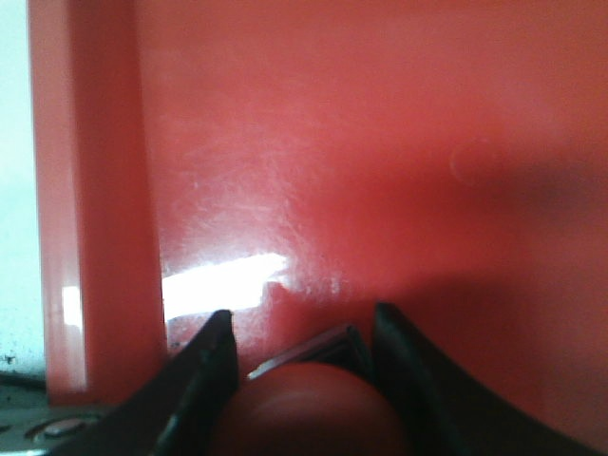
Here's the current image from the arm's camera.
How far into the scene is the surface at [257, 118], counting from the camera? A rough figure will do.
Roughly 17 centimeters.
what's the real distance the surface at [257, 118] to the surface at [31, 135]
A rough figure will do.
Somewhere around 8 centimeters.
distance camera the surface at [275, 316]
A rough figure will do.
Estimated at 16 centimeters.
What distance is the surface at [395, 201] from the camera at? A rough figure will do.
I'd estimate 16 centimeters.
Can you tell me whether the surface at [260, 433] or the surface at [294, 248] is closer to the camera?
The surface at [260, 433] is nearer the lens.
how far away is the surface at [294, 248] from the surface at [395, 201]
A rough figure will do.
That's roughly 4 centimeters.
Give me the range from the camera to the surface at [253, 164]. A rough figure will do.
Approximately 16 centimeters.
